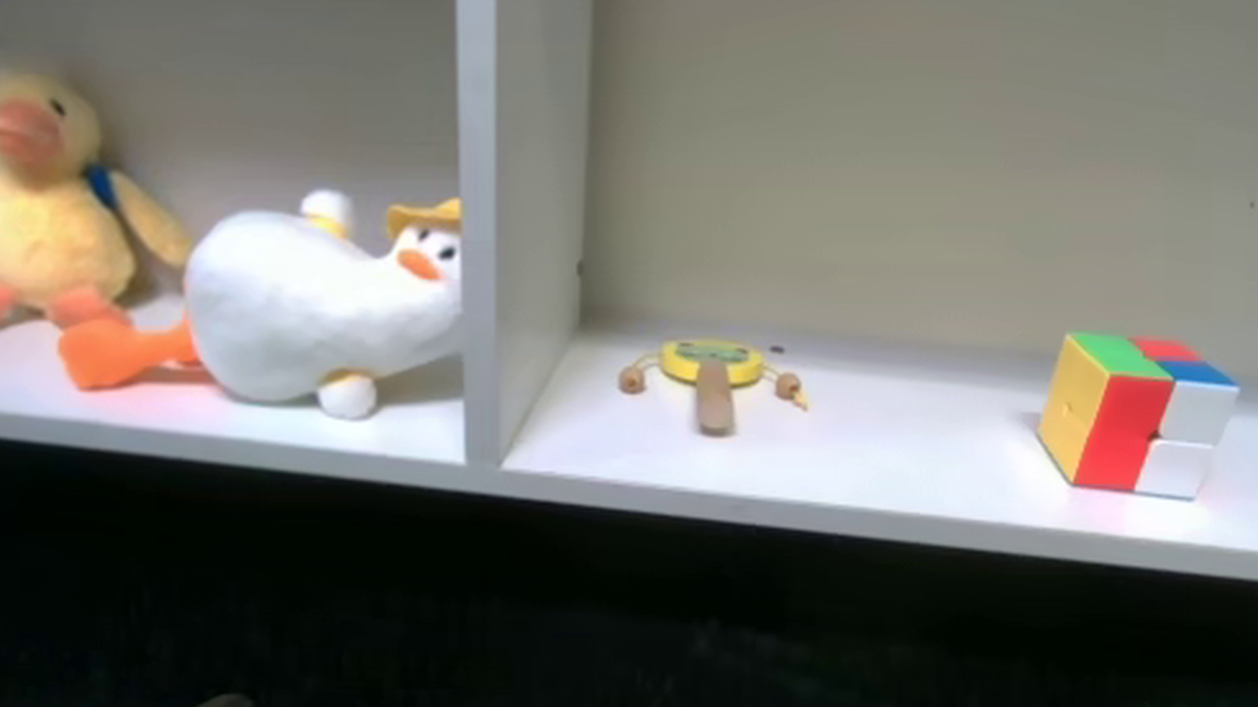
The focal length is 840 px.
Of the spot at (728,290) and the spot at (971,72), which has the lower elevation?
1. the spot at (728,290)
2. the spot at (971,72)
1.
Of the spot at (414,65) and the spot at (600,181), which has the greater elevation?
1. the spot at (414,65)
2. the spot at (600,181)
1.
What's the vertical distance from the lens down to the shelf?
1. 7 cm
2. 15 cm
2.
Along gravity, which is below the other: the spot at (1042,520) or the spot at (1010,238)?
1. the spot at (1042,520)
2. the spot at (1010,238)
1.
